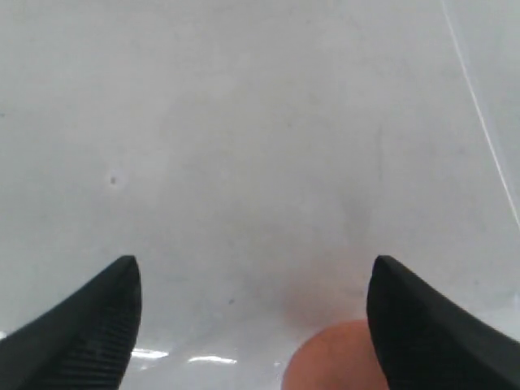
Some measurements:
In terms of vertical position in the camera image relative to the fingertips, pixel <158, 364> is further down.
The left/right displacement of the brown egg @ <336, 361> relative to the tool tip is 1.0 in to the right.
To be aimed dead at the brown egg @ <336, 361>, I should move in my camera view down.
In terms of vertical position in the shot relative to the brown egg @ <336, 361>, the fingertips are further up.
